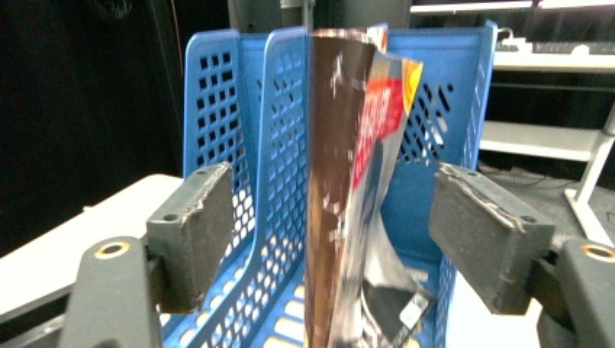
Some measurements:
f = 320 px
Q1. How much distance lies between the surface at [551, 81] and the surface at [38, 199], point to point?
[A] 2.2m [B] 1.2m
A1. A

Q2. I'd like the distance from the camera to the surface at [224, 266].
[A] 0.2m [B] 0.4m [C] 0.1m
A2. B

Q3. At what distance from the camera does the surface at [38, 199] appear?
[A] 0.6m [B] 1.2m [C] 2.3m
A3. B

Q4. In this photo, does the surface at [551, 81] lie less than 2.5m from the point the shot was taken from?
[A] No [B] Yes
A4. B

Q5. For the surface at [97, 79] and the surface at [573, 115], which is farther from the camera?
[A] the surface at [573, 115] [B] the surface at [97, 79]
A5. A

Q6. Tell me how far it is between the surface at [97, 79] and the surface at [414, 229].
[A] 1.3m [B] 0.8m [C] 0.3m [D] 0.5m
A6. A

